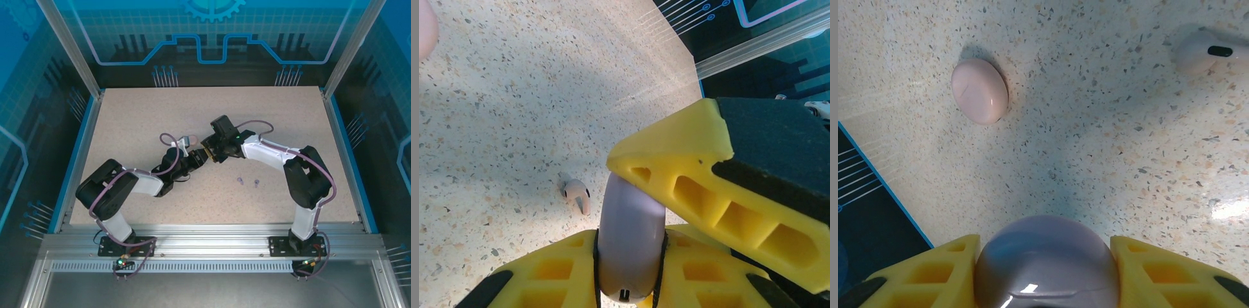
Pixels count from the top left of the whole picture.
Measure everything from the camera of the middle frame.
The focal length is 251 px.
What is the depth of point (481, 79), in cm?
15.6
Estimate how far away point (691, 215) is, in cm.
6.8
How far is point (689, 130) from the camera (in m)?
0.067
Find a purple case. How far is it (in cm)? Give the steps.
Pixel: (631, 237)
Endpoints: (598, 235), (662, 243)
Size in the image = √((662 - 598)² + (243 - 235)²) = 64 px
Physical size ≈ 1.9 cm
Distance = focal length · physical size / size in the image = 251 · 1.9 / 64 = 7.5 cm
